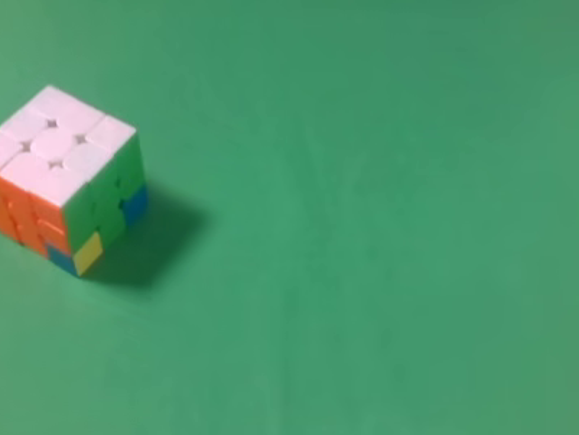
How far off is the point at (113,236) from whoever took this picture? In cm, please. 44.0 cm
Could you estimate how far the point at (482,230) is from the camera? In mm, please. 456 mm
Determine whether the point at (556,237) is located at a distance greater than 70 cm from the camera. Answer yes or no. No
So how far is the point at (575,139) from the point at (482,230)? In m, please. 0.089 m
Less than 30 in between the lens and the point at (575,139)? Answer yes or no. Yes
